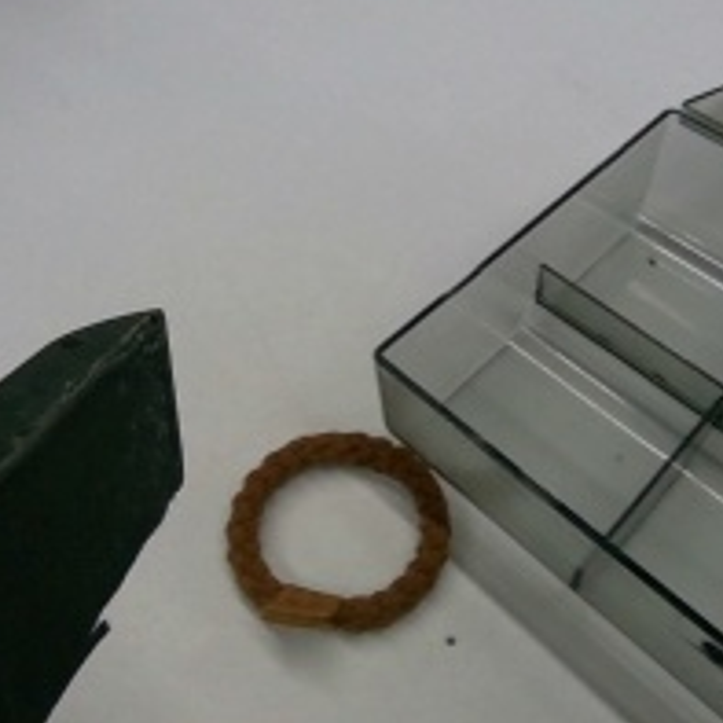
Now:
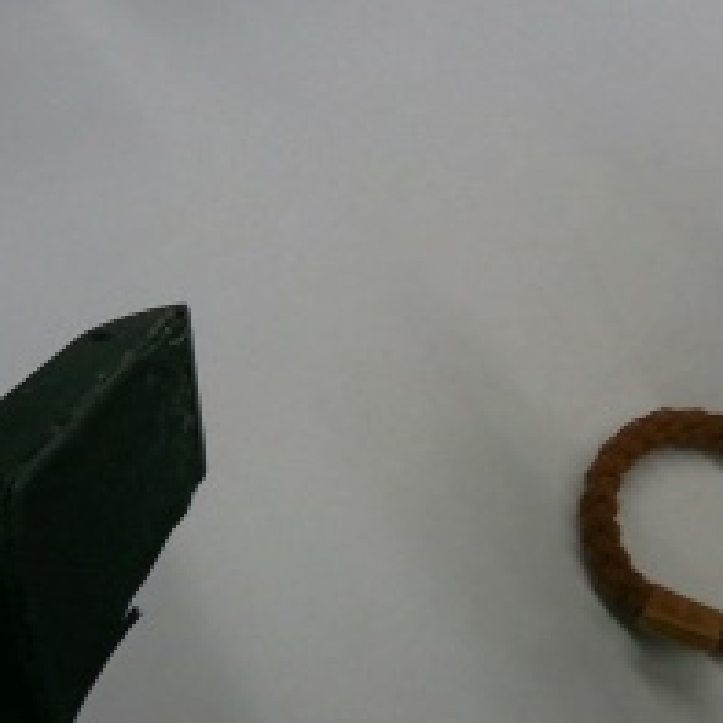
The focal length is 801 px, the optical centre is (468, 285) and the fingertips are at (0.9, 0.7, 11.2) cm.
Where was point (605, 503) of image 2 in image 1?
[243, 525]
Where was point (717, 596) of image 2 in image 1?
[348, 584]
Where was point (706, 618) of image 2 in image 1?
[328, 604]
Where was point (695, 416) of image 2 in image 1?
[326, 438]
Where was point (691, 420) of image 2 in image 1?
[322, 442]
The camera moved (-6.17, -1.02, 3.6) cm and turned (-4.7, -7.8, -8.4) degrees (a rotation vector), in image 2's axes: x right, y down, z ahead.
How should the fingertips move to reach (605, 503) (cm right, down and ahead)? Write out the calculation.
In image 1: (243, 525)
Lens distortion: small
With the camera's turn undone = (243, 525) rotated by (4.7, 7.8, 8.4) degrees = (334, 423)
Shift in x = 334 - 605 = -271 px
Pixels from centre = 334 - 468 = -134 px
Depth = (focal length * move right - pixels from centre * move ahead) / shift = (801 * (-6.17) - (-134) * 3.6) / (-271) = (-4942.17 - (-482.4)) / (-271) = -4459.77 / (-271) = 16.5 cm
Right of the camera = (x - centre x) * depth / focal length = (605 - 468) * 16.5 / 801 = 2.8 cm
Down from the camera = (y - centre y) * depth / focal length = (503 - 285) * 16.5 / 801 = 4.5 cm
Offset = (right, down, depth) - fingertips = (2.8, 4.5, 16.5) - (0.9, 0.7, 11.2) = (1.9, 3.8, 5.3) cm
If I closed now, would that point be between the fingertips? no
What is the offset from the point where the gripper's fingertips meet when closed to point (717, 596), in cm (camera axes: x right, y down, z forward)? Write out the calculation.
In image 1: (348, 584)
Lens distortion: small
With the camera's turn undone = (348, 584) rotated by (4.7, 7.8, 8.4) degrees = (423, 496)
Shift in x = 423 - 717 = -294 px
Pixels from centre = 423 - 468 = -45 px
Depth = (focal length * move right - pixels from centre * move ahead) / shift = (801 * (-6.17) - (-45) * 3.6) / (-294) = (-4942.17 - (-162)) / (-294) = -4780.17 / (-294) = 16.3 cm
Right of the camera = (x - centre x) * depth / focal length = (717 - 468) * 16.3 / 801 = 5.1 cm
Down from the camera = (y - centre y) * depth / focal length = (596 - 285) * 16.3 / 801 = 6.3 cm
Offset = (right, down, depth) - fingertips = (5.1, 6.3, 16.3) - (0.9, 0.7, 11.2) = (4.2, 5.6, 5.1) cm
If I closed now, would that point be between the fingertips? no
